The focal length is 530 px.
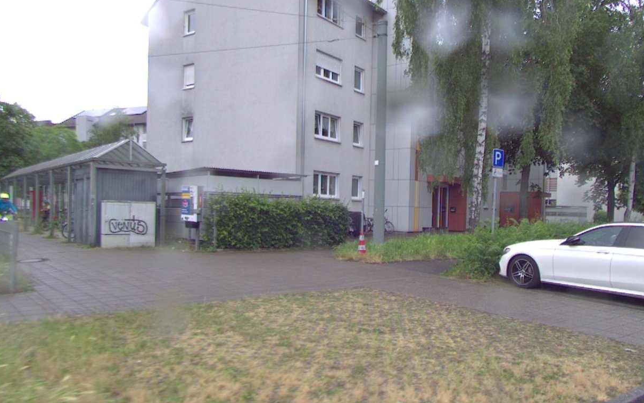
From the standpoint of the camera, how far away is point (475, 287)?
32.7 ft

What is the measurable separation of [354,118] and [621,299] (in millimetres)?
18329

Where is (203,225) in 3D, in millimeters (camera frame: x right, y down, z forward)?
(-3625, 710, 16368)

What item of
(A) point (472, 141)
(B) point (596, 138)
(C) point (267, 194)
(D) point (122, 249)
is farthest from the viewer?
(B) point (596, 138)

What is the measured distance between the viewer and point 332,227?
17.8 metres

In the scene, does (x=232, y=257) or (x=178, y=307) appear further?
(x=232, y=257)

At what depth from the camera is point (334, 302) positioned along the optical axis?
8166 millimetres

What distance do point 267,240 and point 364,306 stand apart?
346 inches

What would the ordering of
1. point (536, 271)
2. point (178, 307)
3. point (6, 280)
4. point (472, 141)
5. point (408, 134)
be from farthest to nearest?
point (408, 134) > point (472, 141) > point (536, 271) > point (6, 280) > point (178, 307)

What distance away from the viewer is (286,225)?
55.1 ft

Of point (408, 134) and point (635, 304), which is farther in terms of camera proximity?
point (408, 134)

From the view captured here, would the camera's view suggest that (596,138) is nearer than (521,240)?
No

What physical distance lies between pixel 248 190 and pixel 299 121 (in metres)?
7.86

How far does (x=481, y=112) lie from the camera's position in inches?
686

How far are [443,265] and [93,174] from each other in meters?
10.5

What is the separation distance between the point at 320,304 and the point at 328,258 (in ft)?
20.1

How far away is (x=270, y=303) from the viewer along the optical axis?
790cm

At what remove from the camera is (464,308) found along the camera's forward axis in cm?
801

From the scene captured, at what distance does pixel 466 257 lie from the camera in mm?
11990

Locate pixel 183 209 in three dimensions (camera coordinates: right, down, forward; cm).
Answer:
(-413, 23, 1597)

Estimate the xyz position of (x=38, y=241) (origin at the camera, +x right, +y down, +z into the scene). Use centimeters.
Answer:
(-966, 132, 1831)

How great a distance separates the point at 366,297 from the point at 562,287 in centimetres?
477

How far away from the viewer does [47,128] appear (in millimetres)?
62079
